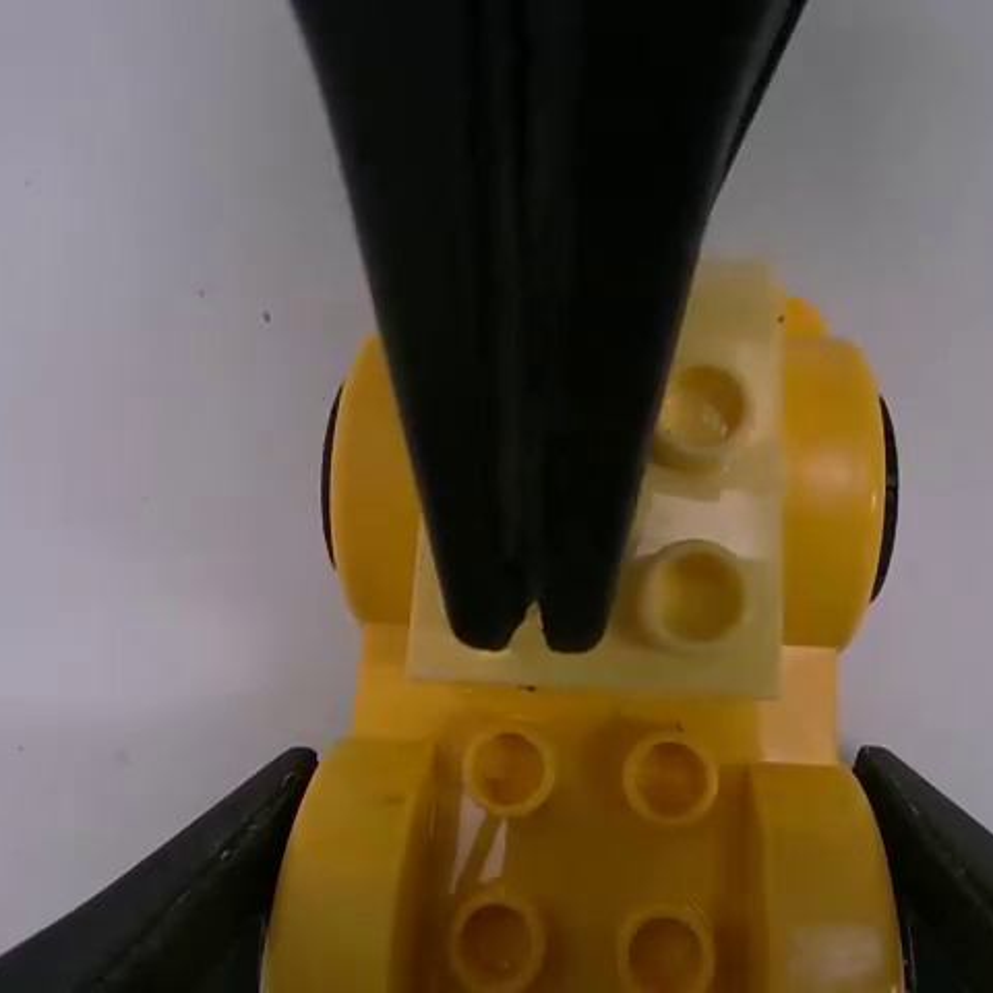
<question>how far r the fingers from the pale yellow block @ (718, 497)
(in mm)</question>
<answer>44 millimetres</answer>
